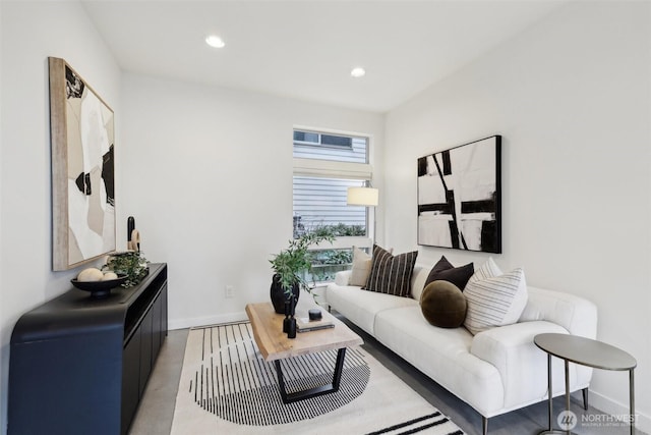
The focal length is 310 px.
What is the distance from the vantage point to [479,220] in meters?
2.85

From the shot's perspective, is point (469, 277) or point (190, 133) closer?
point (469, 277)

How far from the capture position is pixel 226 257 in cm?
363

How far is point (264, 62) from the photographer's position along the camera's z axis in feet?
9.97

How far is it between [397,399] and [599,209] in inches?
72.5

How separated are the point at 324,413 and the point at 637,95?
273cm

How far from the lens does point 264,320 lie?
2.43 metres

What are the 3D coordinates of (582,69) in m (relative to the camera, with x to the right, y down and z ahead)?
(1.77, -1.02, 2.12)

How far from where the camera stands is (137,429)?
1818 mm

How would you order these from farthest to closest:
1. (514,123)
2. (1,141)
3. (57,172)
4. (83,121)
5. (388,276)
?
(388,276), (514,123), (83,121), (57,172), (1,141)

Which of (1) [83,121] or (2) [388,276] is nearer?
(1) [83,121]

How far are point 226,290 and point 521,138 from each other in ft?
11.0

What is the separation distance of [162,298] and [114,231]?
0.75 metres

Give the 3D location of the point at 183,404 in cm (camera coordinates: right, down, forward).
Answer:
(-94, 124, 203)

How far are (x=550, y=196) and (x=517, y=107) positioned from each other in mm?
801

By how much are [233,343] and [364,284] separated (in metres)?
1.54

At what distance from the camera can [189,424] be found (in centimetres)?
184

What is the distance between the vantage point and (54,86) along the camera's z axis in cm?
177

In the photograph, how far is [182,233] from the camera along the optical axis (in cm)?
345

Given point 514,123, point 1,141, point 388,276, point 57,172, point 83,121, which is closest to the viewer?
point 1,141

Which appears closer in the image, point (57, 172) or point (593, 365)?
point (593, 365)

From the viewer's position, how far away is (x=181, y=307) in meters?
3.46

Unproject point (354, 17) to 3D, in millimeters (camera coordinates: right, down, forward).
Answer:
(221, -1520, 2344)
